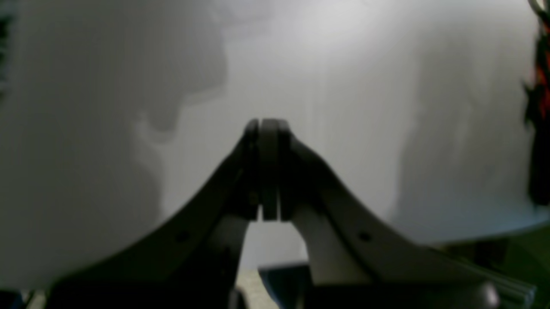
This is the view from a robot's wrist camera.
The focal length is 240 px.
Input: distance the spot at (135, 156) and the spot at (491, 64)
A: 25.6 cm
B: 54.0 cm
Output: B: 54.0 cm
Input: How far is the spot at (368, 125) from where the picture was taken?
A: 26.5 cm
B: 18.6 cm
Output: A: 26.5 cm
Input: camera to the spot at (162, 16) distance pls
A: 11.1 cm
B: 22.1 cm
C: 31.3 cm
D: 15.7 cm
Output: D: 15.7 cm
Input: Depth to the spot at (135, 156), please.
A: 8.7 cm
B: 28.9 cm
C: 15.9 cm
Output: C: 15.9 cm
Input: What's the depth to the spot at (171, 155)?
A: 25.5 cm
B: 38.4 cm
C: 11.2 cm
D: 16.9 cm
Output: D: 16.9 cm
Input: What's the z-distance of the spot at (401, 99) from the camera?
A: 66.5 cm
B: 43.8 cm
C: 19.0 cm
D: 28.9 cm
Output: D: 28.9 cm
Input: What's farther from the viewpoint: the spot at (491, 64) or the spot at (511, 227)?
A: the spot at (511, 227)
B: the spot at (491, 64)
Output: A: the spot at (511, 227)
